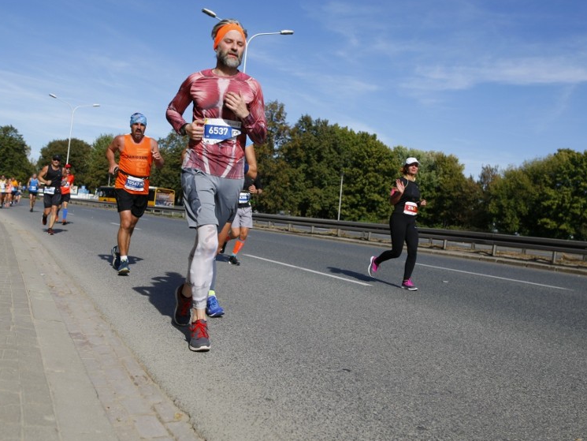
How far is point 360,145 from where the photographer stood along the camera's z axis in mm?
77527

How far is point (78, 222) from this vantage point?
2102cm

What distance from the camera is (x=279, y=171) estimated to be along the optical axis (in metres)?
63.6

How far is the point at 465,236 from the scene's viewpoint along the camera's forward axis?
20.0m

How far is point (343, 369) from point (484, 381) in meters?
0.93

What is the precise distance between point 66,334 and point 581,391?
3529 millimetres

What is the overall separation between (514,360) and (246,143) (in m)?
2.64

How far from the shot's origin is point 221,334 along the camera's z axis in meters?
4.75

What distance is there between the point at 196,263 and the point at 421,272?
7362mm

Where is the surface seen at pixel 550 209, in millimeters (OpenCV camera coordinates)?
(28667, -1236, 65825)

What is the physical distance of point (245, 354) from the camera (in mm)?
4160

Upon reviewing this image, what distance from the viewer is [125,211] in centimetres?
802

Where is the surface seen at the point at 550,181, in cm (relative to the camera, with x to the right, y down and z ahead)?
(2952, -444, 6779)

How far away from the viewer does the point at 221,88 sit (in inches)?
169

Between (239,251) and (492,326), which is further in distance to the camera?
(239,251)

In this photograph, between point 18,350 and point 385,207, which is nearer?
point 18,350

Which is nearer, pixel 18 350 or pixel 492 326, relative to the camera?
pixel 18 350

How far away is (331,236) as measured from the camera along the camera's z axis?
26.8m

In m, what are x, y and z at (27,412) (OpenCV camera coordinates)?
(-1.22, 0.87, 2.62)

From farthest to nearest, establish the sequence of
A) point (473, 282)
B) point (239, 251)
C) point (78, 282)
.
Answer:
point (239, 251)
point (473, 282)
point (78, 282)

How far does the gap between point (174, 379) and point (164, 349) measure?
727 mm

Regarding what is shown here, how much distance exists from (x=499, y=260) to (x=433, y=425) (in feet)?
50.4

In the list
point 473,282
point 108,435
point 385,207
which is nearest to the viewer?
point 108,435
